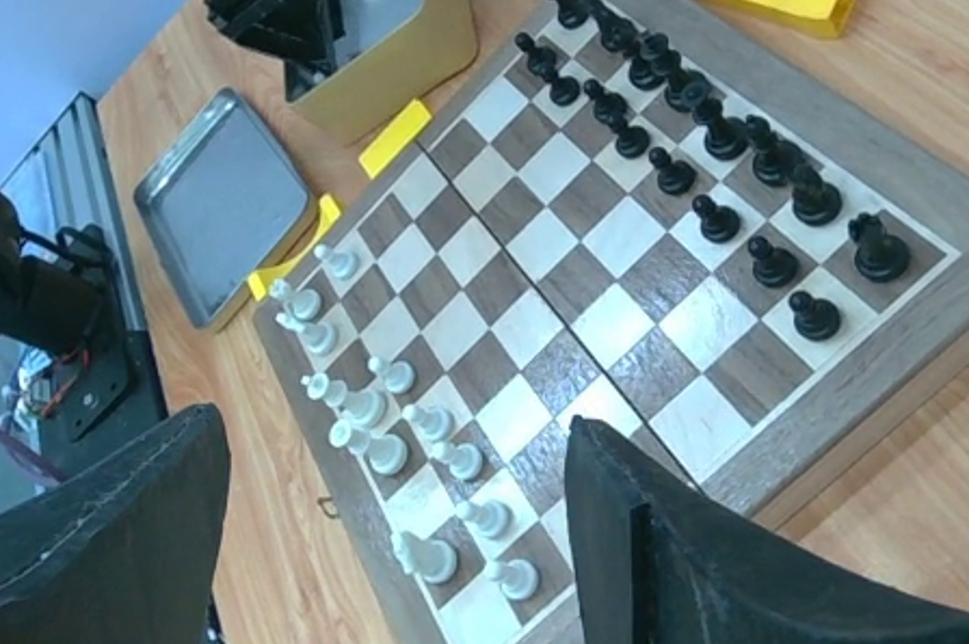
Do I correct left or right to get aligned with the board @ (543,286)?

Right

Project the fingertip-to-board vector onto the approach axis: how long is it?

Approx. 20.1 centimetres

How far is the small white pawn @ (396,372) from the end of the gripper fingers?

Approx. 30.3 centimetres

